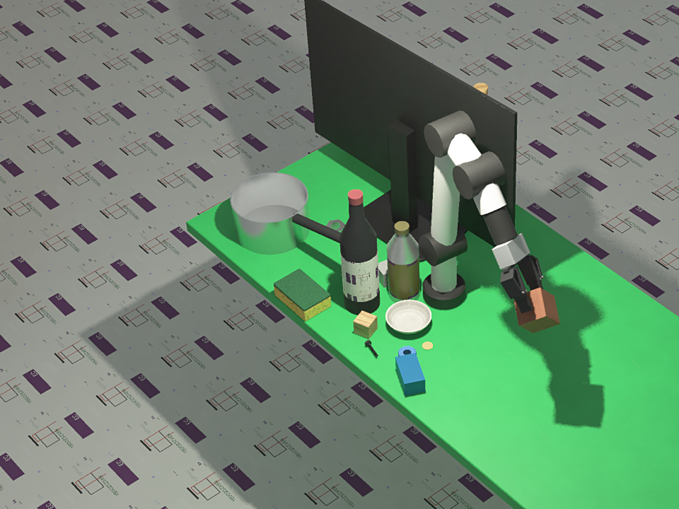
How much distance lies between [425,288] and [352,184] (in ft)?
1.370

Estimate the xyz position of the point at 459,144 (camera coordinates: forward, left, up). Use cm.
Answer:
(312.5, -22.6, 20.7)

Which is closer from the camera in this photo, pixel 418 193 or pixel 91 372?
pixel 418 193

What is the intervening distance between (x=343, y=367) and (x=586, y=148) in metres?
1.122

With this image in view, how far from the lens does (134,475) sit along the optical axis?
406.6 centimetres

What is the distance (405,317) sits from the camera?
3443 mm

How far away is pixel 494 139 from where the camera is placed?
10.704 feet

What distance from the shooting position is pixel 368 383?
334.9 cm

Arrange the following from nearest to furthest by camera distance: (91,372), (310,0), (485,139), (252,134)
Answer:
(485,139) < (310,0) < (91,372) < (252,134)

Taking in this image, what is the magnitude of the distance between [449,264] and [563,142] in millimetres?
1630

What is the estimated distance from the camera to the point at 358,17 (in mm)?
5466

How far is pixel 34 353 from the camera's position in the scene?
14.426 feet

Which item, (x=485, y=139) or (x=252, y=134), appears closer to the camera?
(x=485, y=139)

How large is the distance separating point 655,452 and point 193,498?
129.9 cm

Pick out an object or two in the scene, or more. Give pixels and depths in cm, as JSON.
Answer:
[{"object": "pot", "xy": [274, 213], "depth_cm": 370.9}, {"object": "block", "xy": [410, 374], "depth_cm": 328.2}]

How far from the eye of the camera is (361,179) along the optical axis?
3786mm

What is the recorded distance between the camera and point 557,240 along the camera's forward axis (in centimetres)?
360.0

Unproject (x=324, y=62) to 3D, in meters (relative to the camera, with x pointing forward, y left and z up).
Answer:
(3.595, 0.033, 0.416)
